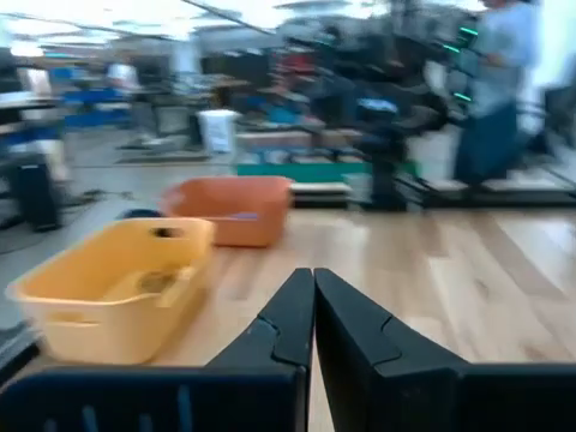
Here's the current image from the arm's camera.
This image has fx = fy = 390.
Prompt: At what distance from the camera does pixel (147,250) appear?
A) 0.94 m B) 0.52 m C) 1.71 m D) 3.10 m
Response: B

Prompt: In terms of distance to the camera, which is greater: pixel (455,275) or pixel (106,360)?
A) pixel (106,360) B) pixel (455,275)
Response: B

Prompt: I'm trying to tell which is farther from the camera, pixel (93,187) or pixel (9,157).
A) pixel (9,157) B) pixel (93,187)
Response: B

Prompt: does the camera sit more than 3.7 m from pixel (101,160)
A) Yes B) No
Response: A

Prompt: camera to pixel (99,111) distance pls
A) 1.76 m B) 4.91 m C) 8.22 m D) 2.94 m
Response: B

